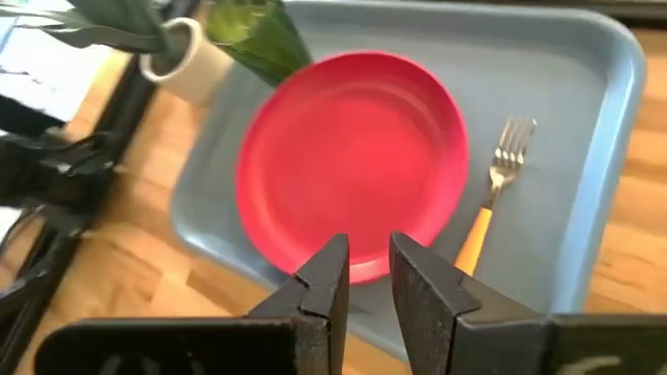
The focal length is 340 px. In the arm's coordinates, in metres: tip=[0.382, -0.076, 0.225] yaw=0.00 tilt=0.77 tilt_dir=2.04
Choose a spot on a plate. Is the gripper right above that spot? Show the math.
Plate: pixel (354, 156)
Spot straight below the gripper: (454, 280)
Gap right in the image: about -0.091 m
Gap up in the image: about 0.134 m
Image right, in the arm's axes = (cos(yaw), sin(yaw)) = (cos(0.00), sin(0.00)) = (1.000, 0.000)
Image up, in the arm's axes = (-sin(yaw), cos(yaw)) = (0.000, 1.000)
Move = gap right * image right + gap up * image up = -0.091 * (1.000, 0.000) + 0.134 * (0.000, 1.000) = (-0.091, 0.134) m
New position = tip + move = (0.382, -0.076) + (-0.091, 0.134) = (0.291, 0.058) m
Length of the move = sqrt((-0.091)^2 + 0.134^2) = 0.162 m
Lined up (within 0.02 m)? 0.162 >= 0.02, so no
